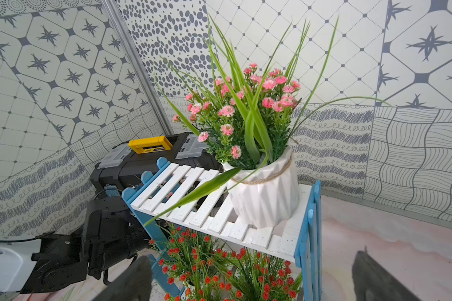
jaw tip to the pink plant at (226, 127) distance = 97 millimeters.
